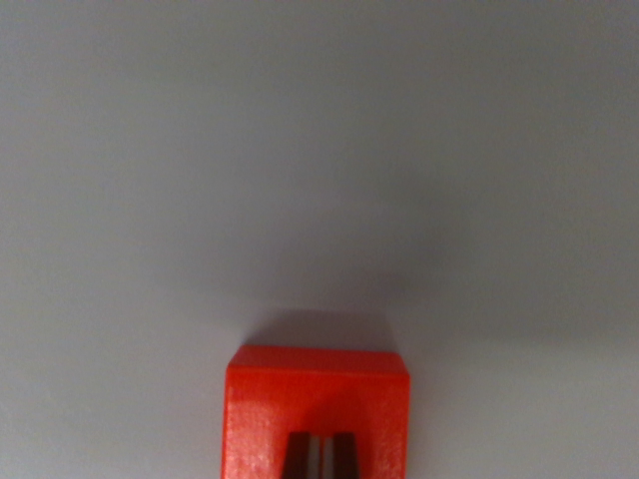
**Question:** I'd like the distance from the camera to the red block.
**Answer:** 5.7 inches

